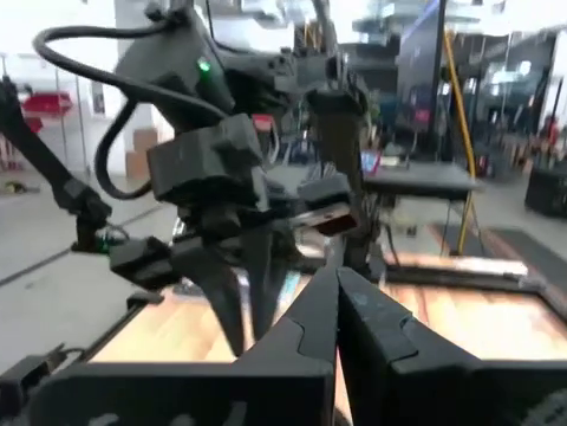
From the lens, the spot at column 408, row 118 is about 1.29 meters away.
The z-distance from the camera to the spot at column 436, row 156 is 1.52 meters.
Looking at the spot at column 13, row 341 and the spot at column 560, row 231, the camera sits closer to the spot at column 13, row 341.
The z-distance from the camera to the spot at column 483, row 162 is 5.30 meters.
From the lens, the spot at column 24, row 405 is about 0.42 meters away.
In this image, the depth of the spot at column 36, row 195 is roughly 4.63 meters.
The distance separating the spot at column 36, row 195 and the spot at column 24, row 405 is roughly 4.99 meters.
